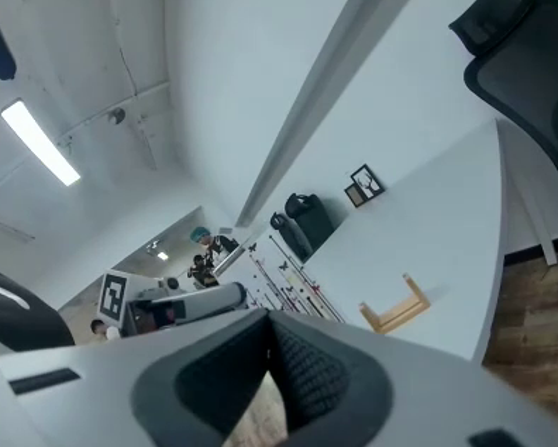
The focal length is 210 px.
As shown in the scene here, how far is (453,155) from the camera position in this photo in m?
0.686

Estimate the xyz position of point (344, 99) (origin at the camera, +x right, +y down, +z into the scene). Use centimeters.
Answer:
(35.5, -66.2, 101.0)

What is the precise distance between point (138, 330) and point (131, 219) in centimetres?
337.4

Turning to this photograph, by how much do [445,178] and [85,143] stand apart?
3211 mm

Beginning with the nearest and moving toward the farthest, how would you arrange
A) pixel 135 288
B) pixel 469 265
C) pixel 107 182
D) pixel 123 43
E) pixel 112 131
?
pixel 135 288, pixel 469 265, pixel 123 43, pixel 112 131, pixel 107 182

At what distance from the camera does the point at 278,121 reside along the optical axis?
4.154 feet

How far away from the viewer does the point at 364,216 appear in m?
1.073

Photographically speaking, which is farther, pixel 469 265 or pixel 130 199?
pixel 130 199

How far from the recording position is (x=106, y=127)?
6.380ft

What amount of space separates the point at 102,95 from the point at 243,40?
1.702 metres

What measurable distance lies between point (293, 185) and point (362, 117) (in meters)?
0.914

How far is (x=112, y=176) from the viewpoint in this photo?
268.4 centimetres

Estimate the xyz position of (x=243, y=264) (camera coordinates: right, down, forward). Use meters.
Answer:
(-0.040, 0.045, 0.232)

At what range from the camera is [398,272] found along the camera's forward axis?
436 mm

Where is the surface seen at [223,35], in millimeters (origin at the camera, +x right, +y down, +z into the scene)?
(-362, -1214, 1070)

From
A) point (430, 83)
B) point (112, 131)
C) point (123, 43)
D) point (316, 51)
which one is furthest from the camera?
point (112, 131)

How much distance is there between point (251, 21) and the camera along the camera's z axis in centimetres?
88.3

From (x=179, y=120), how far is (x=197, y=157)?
1.728ft

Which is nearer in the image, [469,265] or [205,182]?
[469,265]

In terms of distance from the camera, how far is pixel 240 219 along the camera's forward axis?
3011mm

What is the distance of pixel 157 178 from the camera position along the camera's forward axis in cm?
314.2

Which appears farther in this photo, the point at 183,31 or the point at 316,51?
the point at 183,31

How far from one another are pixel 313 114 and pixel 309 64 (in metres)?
0.370
